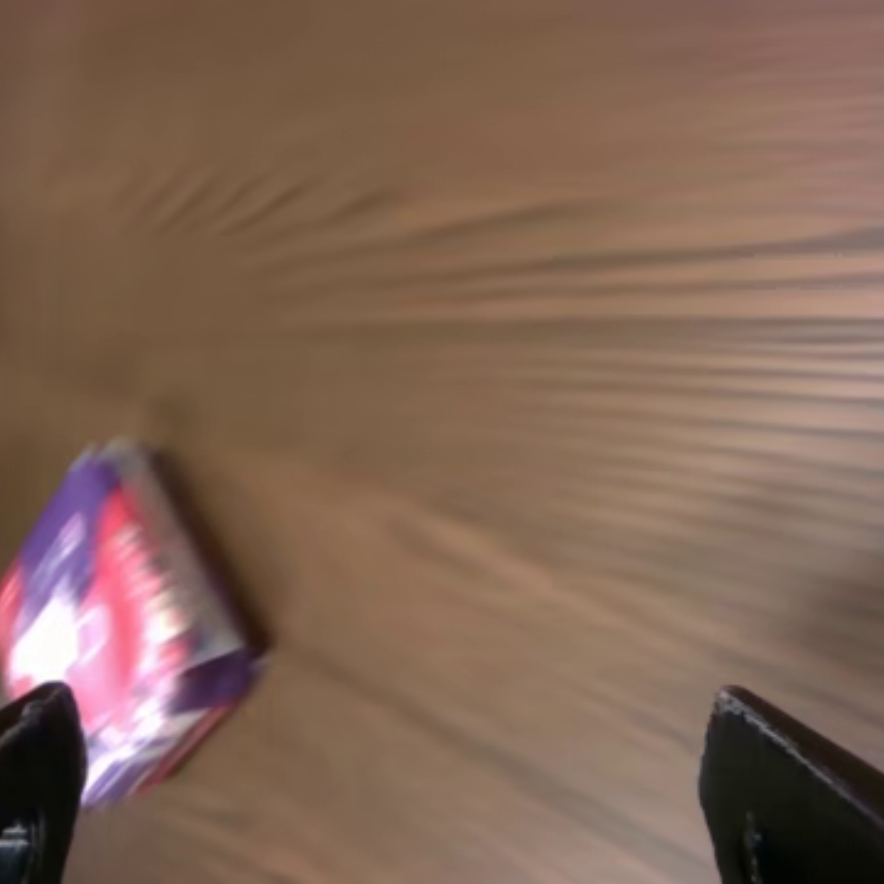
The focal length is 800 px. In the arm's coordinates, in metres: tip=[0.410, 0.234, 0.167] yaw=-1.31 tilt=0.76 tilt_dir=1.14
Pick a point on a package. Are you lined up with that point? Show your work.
Package: at (114, 622)
Where the gripper would land if lowered vertically: (738, 571)
Error right in the picture ~ -0.234 m
Error up in the picture ~ -0.037 m
Picture right, in the arm's axes = (cos(yaw), sin(yaw)) = (cos(-1.31), sin(-1.31)) = (0.258, -0.966)
Picture up, in the arm's axes = (-sin(yaw), cos(yaw)) = (0.966, 0.258)
Move = error right * picture right + error up * picture up = -0.234 * (0.258, -0.966) + (-0.037) * (0.966, 0.258) = (-0.096, 0.216) m
Goal = tip + move = (0.410, 0.234) + (-0.096, 0.216) = (0.314, 0.450) m
Length of the move = sqrt((-0.096)**2 + 0.216**2) = 0.236 m
Lined up (within 0.02 m)? 0.236 >= 0.02, so no
